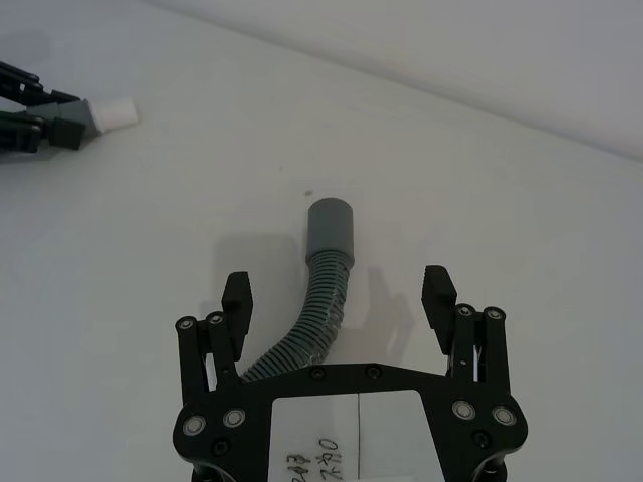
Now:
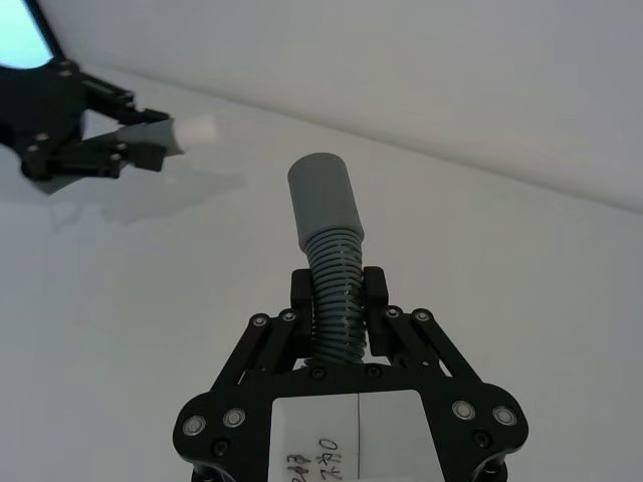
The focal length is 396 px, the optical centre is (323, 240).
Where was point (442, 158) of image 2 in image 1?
[388, 75]
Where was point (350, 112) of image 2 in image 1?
[288, 17]
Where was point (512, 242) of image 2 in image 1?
[461, 164]
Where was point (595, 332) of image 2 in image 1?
[540, 249]
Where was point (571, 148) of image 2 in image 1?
[522, 67]
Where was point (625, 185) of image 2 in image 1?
[567, 109]
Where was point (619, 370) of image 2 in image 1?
[562, 283]
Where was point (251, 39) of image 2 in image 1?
out of view
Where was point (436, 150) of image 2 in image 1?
[383, 66]
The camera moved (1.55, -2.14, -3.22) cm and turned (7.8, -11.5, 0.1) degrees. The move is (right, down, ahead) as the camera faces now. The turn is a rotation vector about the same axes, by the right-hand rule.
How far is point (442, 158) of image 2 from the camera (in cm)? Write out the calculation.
In image 1: (388, 75)
Lens distortion: small
Without the rotation = (388, 75) rotated by (-7.8, 11.5, -0.1) degrees = (468, 128)
Shift in y = 128 - 158 = -30 px
Pixels from centre = 128 - 240 = -112 px
Depth = (focal length * move down - pixels from centre * move ahead) / shift = (396 * (-2.14) - (-112) * (-3.22)) / (-30) = (-847.44 - 360.64) / (-30) = -1208.08 / (-30) = 40.3 cm
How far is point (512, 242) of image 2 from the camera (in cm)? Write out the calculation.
In image 1: (461, 164)
Lens distortion: small
Without the rotation = (461, 164) rotated by (-7.8, 11.5, -0.1) degrees = (555, 214)
Shift in x = 555 - 512 = 43 px
Pixels from centre = 555 - 323 = 232 px
Depth = (focal length * move right - pixels from centre * move ahead) / shift = (396 * 1.55 - 232 * (-3.22)) / 43 = (613.8 - (-747.04)) / 43 = 1360.84 / 43 = 31.6 cm
